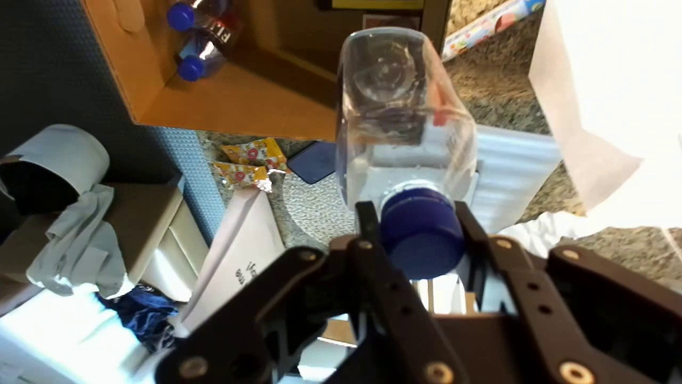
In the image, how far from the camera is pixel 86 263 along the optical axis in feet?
5.845

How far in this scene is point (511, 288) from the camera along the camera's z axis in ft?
0.322

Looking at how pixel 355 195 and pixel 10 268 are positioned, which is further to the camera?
pixel 10 268

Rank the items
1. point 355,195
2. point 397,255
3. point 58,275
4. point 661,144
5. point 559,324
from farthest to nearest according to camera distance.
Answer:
point 58,275 → point 661,144 → point 355,195 → point 397,255 → point 559,324

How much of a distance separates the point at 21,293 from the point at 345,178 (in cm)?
223.4

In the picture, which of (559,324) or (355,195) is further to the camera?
(355,195)

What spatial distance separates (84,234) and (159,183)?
0.496 m

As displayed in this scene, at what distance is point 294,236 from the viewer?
0.906 m

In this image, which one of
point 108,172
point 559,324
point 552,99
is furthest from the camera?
point 108,172

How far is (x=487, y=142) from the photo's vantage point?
25.50 inches

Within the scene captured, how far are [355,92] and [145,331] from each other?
277.1 centimetres

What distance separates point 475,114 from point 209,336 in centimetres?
61.2

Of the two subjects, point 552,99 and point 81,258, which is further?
point 81,258

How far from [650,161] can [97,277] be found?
2.033 m

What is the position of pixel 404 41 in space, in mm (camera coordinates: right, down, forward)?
(33, -81, 209)

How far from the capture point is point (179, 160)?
82.81 inches

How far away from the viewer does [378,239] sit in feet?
0.444

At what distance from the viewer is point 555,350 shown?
74 millimetres

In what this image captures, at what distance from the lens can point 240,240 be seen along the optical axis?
73.3 centimetres

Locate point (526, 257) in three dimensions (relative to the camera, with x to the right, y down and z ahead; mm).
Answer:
(57, 20, 121)

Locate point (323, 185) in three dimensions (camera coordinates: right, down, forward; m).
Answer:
(-0.039, -0.014, 0.771)

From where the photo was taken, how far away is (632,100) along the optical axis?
0.351 m

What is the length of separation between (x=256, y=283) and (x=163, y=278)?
2.405 m
